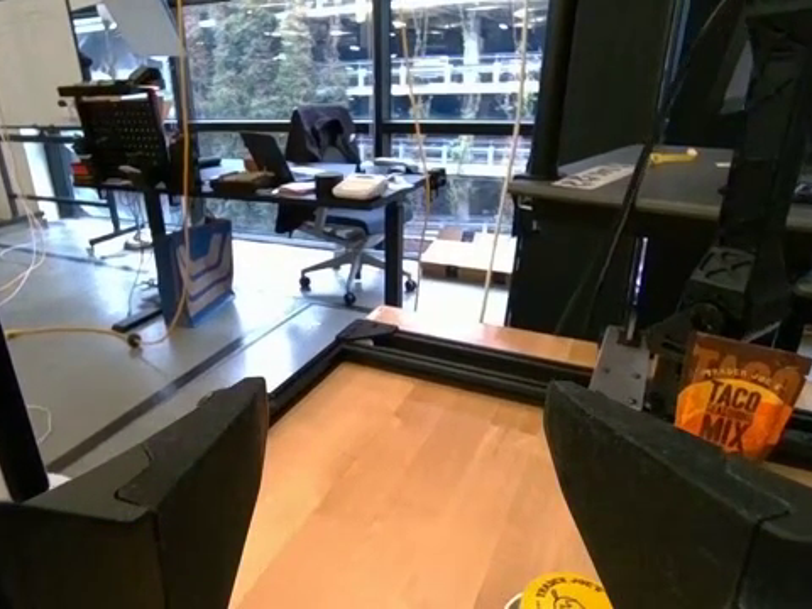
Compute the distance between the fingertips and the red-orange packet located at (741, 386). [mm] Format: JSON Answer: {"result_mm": 449}
